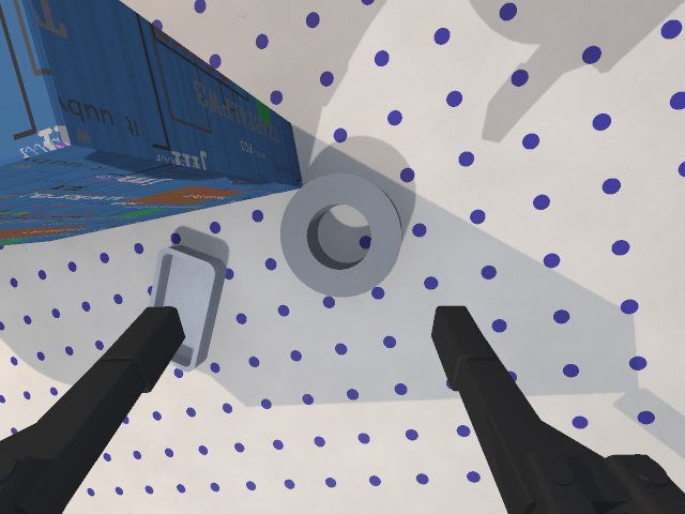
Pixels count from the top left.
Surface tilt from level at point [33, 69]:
0 degrees
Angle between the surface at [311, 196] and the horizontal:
0 degrees
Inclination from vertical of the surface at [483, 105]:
90 degrees
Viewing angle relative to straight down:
15 degrees
